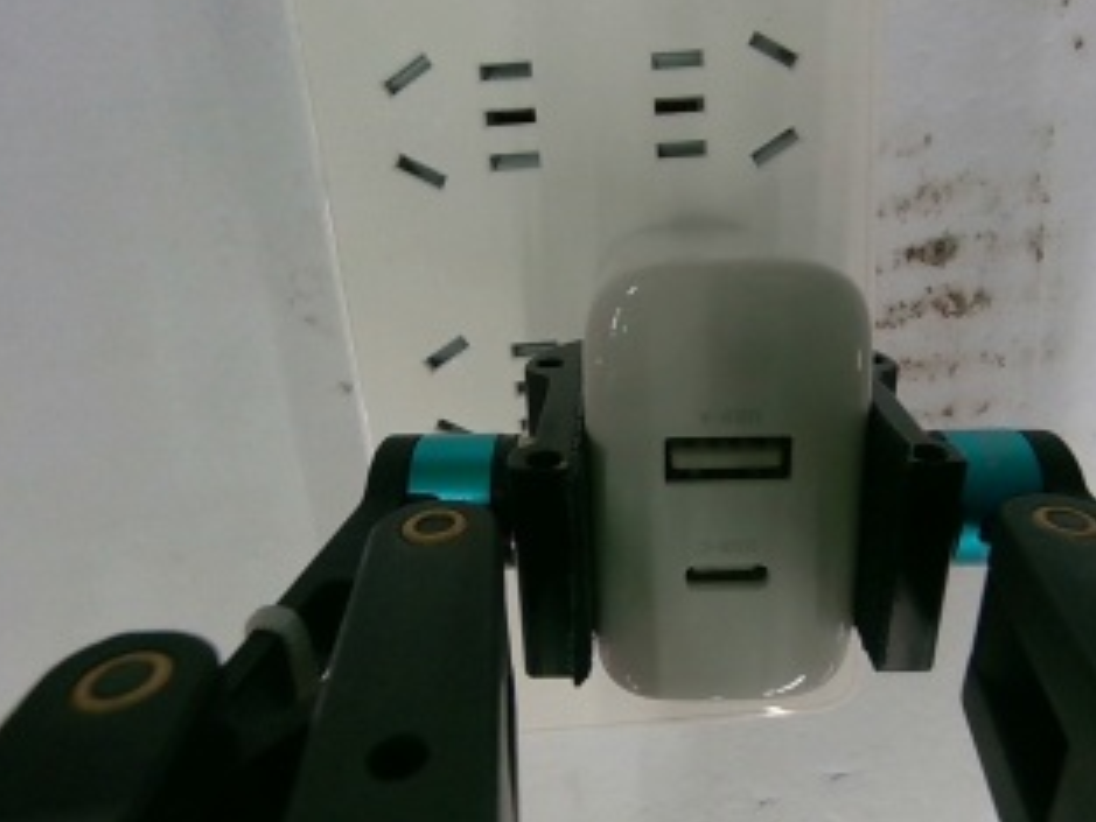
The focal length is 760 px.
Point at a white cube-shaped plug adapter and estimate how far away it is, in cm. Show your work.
Pixel: (726, 341)
Endpoints: (728, 260), (728, 697)
Apparent size = 697 - 260 = 437 px
Actual size ≈ 5.4 cm
Depth = focal length × actual size / apparent size = 760 × 5.4 / 437 = 9.4 cm
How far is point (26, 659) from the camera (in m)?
0.171
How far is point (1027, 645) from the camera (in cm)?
6.8
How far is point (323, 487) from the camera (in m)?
0.160
